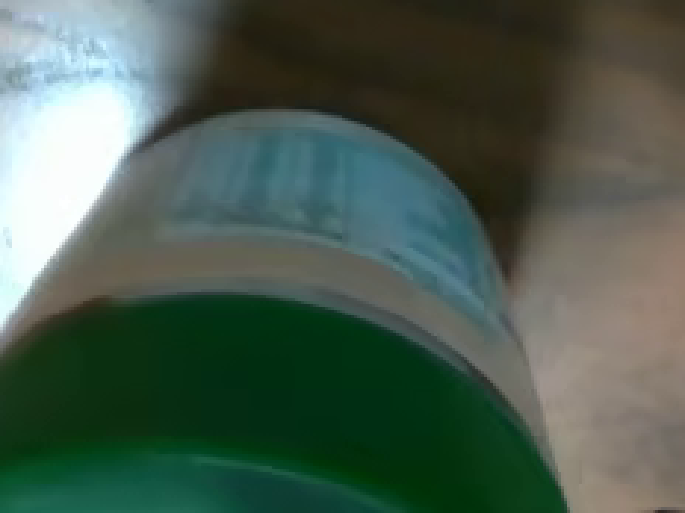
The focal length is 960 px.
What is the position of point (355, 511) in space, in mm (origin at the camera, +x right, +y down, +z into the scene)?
(1, 17, 66)

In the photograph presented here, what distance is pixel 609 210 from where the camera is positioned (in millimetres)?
146

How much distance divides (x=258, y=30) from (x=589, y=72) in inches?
1.83

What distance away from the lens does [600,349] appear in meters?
0.155

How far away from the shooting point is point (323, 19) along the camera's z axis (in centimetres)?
13.5

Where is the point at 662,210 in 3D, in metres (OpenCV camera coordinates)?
(0.046, -0.007, 0.146)

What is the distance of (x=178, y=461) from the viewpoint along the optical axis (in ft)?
0.213

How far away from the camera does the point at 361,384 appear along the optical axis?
7.6 cm

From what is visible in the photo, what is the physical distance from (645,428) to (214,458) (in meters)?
0.113

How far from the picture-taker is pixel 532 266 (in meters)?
0.150

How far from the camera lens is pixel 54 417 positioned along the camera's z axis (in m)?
0.069

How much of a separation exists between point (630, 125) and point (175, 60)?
0.215ft

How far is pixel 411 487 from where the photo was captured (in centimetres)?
6.8

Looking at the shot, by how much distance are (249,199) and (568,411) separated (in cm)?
7.9

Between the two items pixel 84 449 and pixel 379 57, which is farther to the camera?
pixel 379 57

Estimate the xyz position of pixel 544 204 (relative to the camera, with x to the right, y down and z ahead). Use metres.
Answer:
(0.029, -0.008, 0.146)

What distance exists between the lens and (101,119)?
14.2 centimetres

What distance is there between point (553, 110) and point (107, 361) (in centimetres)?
8.6
